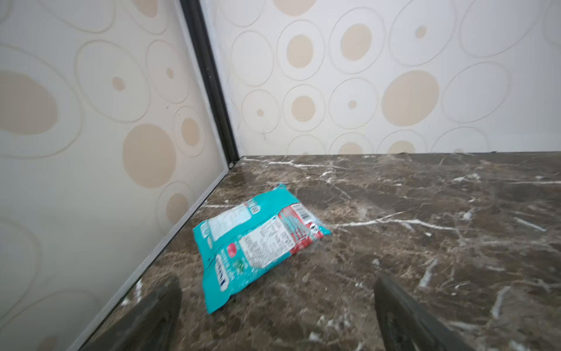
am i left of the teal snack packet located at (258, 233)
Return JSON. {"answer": false}
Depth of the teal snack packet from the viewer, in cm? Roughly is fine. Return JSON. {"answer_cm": 26}
